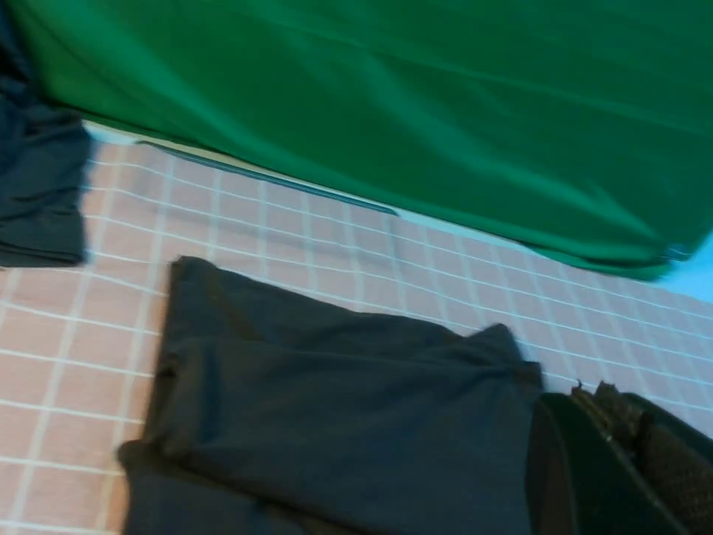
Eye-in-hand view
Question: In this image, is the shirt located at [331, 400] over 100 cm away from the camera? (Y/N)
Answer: N

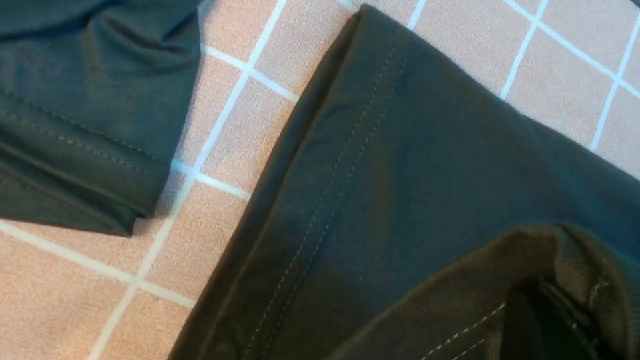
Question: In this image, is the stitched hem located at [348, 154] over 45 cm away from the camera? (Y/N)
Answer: N

